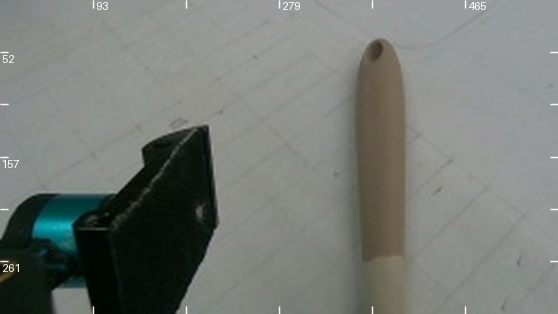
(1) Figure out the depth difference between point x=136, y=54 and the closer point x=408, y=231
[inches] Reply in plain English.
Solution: Behind point x=408, y=231, at a greater camera distance, sits point x=136, y=54, by 3.3in.
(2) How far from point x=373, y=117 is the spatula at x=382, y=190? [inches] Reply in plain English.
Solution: The Euclidean distance from the spatula at x=382, y=190 to point x=373, y=117 measures 1.4in.
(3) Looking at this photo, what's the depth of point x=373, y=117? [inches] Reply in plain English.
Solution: Point x=373, y=117 appears at a camera distance of 8.1in.
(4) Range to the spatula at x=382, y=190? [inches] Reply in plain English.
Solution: The picture puts the spatula at x=382, y=190 at a depth of 7.4in.
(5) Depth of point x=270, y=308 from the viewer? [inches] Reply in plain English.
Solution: Looking through the camera, point x=270, y=308 is about 7.0in away.
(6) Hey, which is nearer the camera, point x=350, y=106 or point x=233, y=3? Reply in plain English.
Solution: When point x=350, y=106 and point x=233, y=3 are compared by distance to the camera, the closer is point x=350, y=106.
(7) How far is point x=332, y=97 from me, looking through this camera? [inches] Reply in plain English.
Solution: The camera is separated from point x=332, y=97 by 9.2in.
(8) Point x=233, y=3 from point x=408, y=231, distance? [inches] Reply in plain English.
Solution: Point x=233, y=3 and point x=408, y=231 are 7.1in apart.
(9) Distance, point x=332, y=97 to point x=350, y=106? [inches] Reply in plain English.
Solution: The distance from point x=332, y=97 to point x=350, y=106 is 0.4in.
